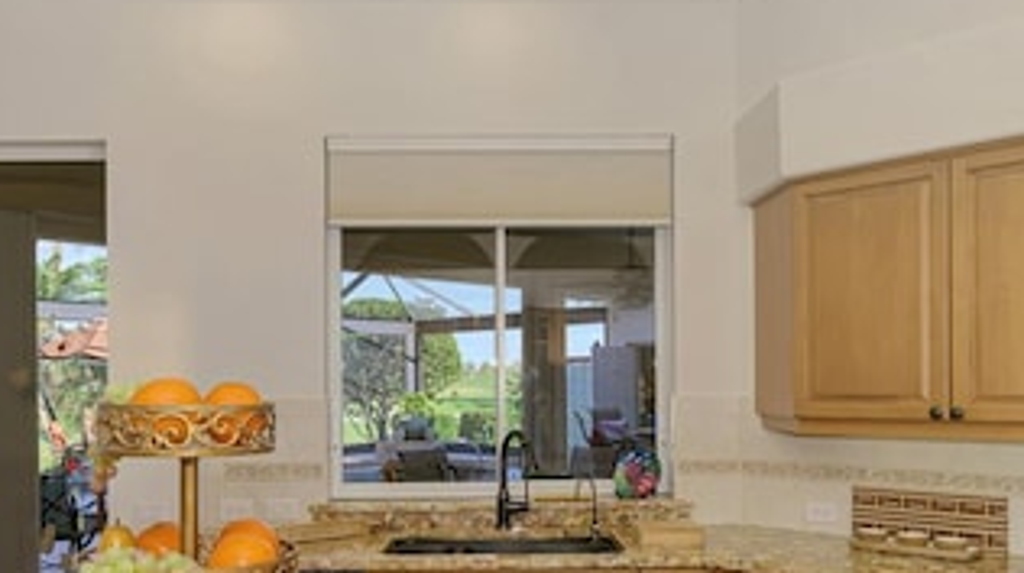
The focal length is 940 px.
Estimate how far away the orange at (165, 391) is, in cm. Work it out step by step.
Edges: (128, 398), (201, 395)
True size: about 8.4 cm
Size in pixels = sqrt((201 - 128)^2 + (398 - 395)^2) = 73 px
Distance from the camera = focal length * true size / size in pixels = 940 * 8.4 / 73 = 108.2 cm
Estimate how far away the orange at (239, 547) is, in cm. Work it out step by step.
Edges: (208, 557), (281, 546)
True size: about 8.4 cm
Size in pixels = sqrt((281 - 208)^2 + (557 - 546)^2) = 74 px
Distance from the camera = focal length * true size / size in pixels = 940 * 8.4 / 74 = 106.7 cm
